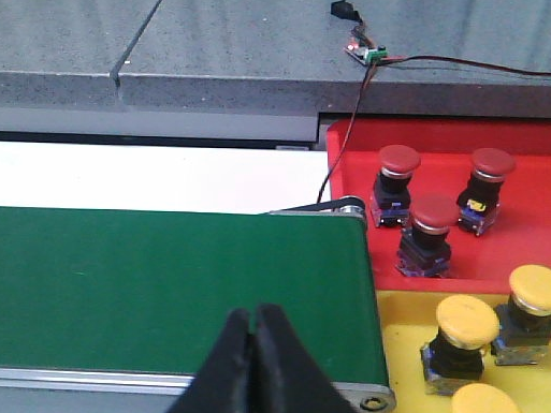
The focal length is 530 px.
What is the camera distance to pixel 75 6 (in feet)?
2.304

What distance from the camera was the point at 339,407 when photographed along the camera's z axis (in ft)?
0.250

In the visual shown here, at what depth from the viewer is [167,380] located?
1.044 feet

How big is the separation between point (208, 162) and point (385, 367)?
0.343 meters

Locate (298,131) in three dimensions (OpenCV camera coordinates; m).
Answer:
(0.026, -0.087, 0.614)

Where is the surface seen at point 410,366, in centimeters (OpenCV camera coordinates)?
(10.0, 11.9, 40.2)

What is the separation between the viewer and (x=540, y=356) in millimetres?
398

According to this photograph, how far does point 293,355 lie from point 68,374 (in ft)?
0.893

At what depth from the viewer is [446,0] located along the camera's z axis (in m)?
0.735

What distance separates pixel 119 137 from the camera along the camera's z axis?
0.628 meters

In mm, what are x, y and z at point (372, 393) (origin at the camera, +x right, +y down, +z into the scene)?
(56, 109, 313)

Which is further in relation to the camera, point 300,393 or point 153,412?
point 153,412

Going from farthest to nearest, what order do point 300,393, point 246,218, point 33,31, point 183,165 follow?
point 33,31 → point 183,165 → point 246,218 → point 300,393

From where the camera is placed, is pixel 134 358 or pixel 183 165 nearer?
pixel 134 358

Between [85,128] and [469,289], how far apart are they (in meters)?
0.453

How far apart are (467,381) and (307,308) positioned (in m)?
0.121

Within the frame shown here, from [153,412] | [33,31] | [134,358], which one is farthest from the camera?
[33,31]

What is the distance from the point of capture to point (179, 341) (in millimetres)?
335

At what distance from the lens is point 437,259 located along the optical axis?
1.438 ft

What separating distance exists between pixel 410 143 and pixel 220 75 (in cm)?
22.7

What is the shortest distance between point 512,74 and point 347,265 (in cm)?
31.7

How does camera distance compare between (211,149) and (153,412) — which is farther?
(211,149)

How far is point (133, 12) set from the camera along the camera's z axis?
0.691 m
